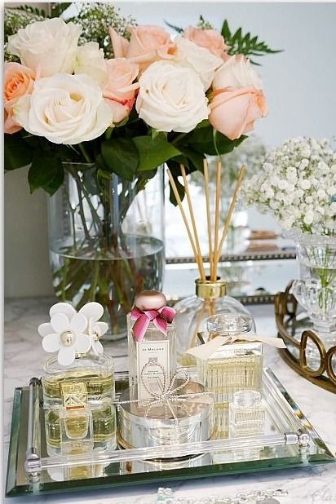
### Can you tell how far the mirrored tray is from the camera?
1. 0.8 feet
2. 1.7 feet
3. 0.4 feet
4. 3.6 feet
4.

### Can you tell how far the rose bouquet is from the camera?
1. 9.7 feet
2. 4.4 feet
2.

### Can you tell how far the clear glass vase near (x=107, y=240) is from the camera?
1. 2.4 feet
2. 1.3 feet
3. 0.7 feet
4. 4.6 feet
4.

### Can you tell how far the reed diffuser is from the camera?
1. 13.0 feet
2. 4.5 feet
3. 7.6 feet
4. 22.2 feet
2.

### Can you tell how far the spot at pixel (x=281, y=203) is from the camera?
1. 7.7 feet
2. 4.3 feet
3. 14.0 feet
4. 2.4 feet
2.

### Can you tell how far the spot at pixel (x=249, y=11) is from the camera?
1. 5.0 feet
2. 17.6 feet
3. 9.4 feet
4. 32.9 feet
1.

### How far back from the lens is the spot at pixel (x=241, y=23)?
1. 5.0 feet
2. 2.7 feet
1.

